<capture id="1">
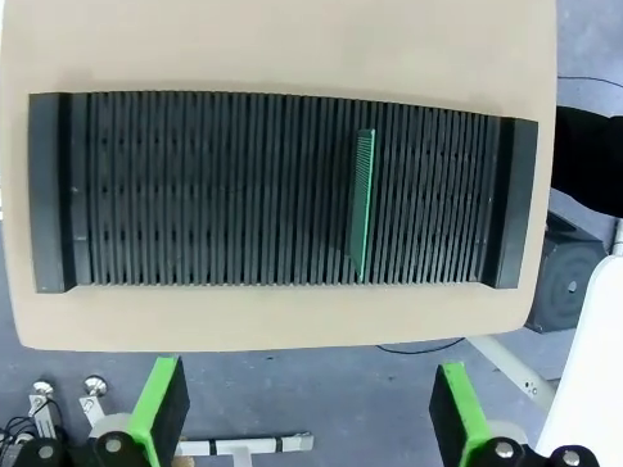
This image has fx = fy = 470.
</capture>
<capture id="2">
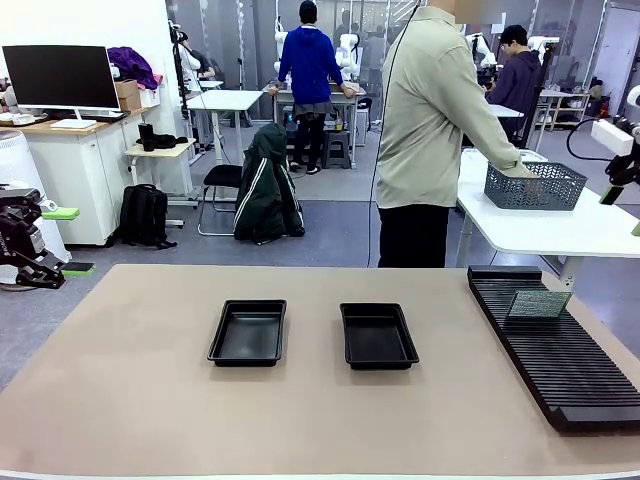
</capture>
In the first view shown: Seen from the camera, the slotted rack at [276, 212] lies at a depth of 420 mm.
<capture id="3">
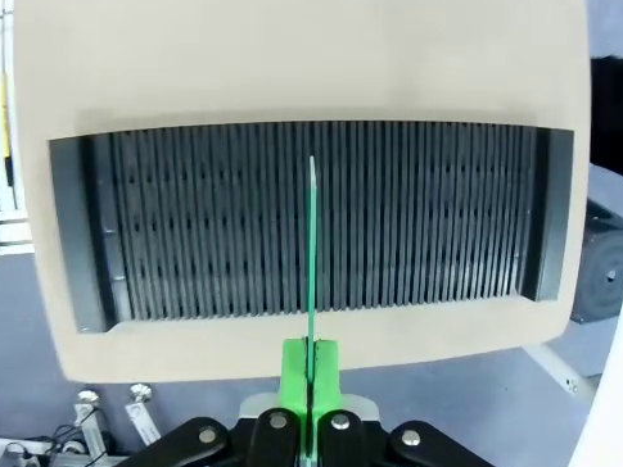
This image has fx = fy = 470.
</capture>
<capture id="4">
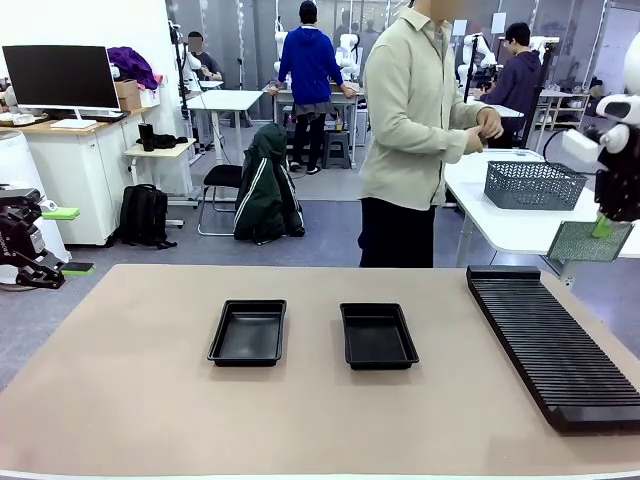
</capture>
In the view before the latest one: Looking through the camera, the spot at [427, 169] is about 411 mm away.
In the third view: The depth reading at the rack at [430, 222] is 425 mm.
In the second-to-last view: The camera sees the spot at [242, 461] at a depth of 97 mm.
